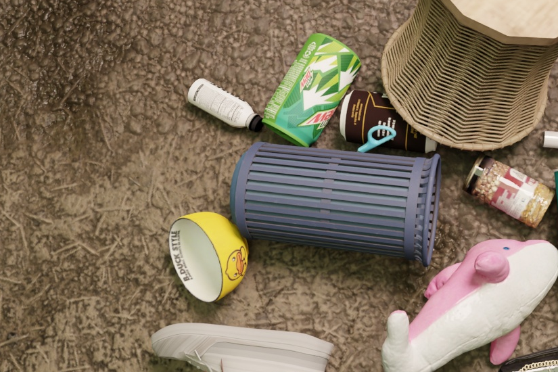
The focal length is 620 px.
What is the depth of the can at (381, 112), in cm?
83.6
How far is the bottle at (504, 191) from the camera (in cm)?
80.1
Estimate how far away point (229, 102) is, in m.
0.871
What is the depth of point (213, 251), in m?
0.787
